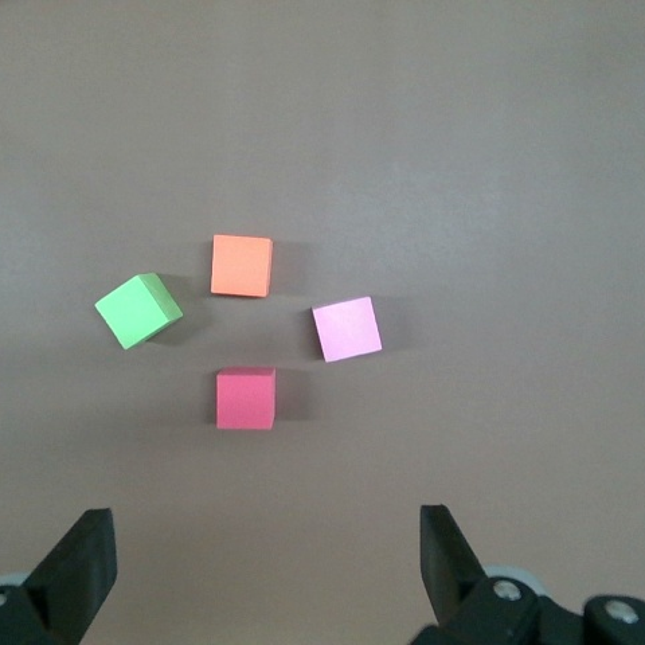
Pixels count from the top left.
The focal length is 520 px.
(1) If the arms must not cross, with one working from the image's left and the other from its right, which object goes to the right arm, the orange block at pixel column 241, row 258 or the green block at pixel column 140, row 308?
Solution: the orange block
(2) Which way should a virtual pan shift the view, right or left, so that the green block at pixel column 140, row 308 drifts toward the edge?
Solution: right
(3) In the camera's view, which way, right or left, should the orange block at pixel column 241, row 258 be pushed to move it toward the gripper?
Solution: right
